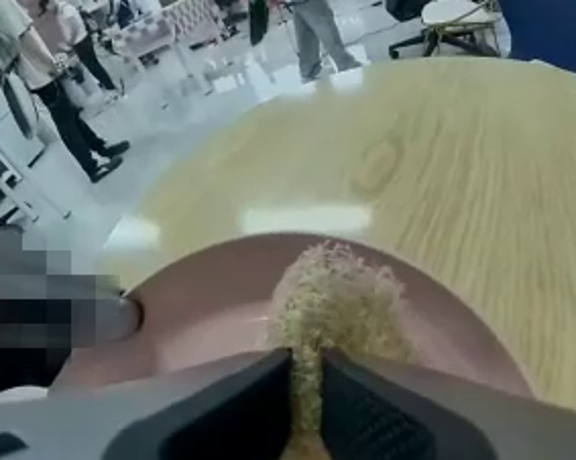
Q1. Is the surface at (371,442) further back in the scene than the sponge seen at (338,290)?
1: No
2: Yes
A1. 1

Q2. Can you measure the surface at (367,371) to the sponge seen at (338,290)?
1: 3.6 cm
2: 6.1 cm
A2. 1

Q3. How far away from the viewer does the surface at (367,371) sit?
1: 8.9 cm
2: 5.8 cm
3: 13.8 cm
A3. 1

Q4. What's the camera's distance to the surface at (572,84)?
1: 21.4 cm
2: 10.0 cm
A4. 1

